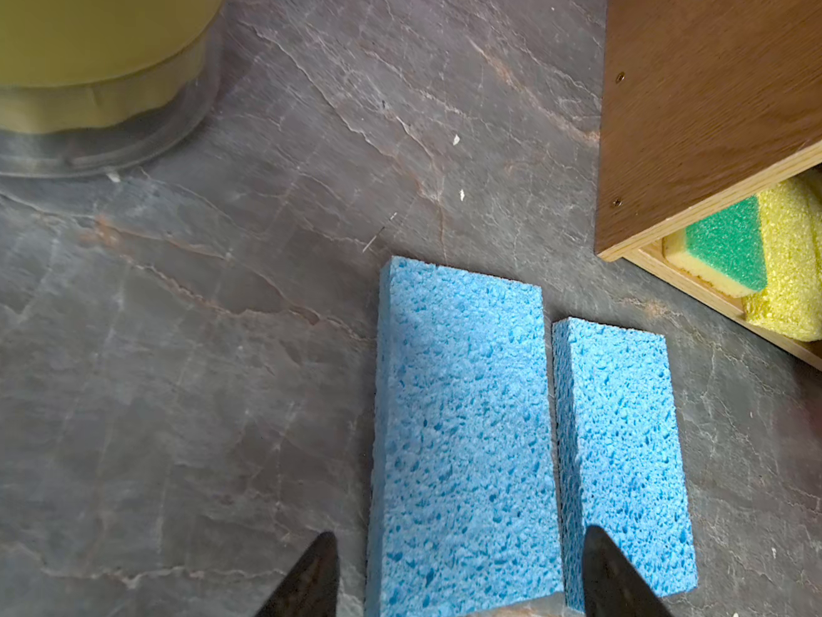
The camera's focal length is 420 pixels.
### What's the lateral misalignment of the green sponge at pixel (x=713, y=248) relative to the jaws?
14.8 cm right.

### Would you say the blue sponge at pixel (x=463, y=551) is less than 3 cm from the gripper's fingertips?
No.

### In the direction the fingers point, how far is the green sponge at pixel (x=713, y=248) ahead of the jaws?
Roughly 16.8 cm.

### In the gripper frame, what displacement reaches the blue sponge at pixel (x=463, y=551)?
0.2 cm right, 5.2 cm down and 3.8 cm forward.

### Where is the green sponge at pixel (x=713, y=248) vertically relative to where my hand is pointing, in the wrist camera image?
0.9 cm up.

